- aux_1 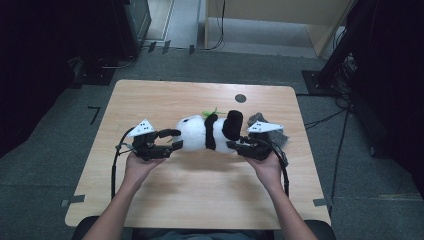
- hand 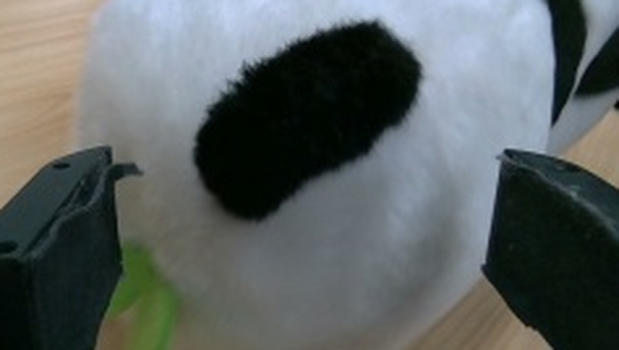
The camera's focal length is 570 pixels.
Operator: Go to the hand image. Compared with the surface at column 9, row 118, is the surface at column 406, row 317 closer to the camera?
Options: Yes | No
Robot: Yes
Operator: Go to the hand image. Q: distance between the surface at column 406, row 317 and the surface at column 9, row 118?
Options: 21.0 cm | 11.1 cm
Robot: 21.0 cm
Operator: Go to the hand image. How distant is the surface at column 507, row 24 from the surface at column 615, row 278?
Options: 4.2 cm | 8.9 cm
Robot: 8.9 cm
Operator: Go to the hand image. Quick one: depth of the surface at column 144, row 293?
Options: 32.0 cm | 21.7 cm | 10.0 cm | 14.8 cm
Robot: 14.8 cm
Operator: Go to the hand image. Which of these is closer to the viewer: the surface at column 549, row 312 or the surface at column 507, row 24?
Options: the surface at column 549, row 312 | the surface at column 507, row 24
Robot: the surface at column 549, row 312
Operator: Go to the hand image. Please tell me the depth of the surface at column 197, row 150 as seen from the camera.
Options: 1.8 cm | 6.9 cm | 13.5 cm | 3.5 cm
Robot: 13.5 cm
